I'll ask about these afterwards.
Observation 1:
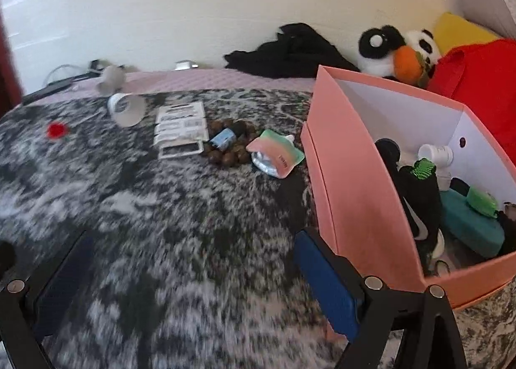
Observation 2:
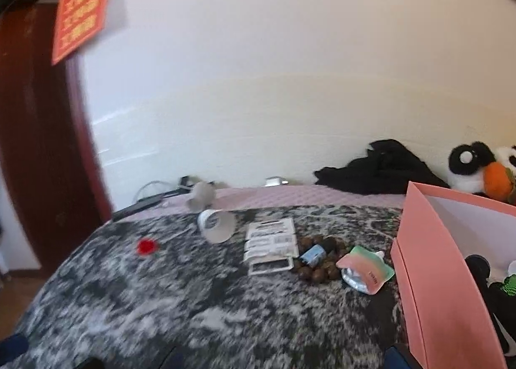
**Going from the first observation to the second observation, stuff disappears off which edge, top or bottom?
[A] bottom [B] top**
A

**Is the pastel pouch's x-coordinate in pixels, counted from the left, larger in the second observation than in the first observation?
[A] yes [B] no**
A

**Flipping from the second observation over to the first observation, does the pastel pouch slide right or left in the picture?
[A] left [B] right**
A

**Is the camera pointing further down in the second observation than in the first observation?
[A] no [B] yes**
A

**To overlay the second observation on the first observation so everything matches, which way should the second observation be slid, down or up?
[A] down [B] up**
B

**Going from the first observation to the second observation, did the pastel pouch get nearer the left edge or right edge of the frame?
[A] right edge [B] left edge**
A

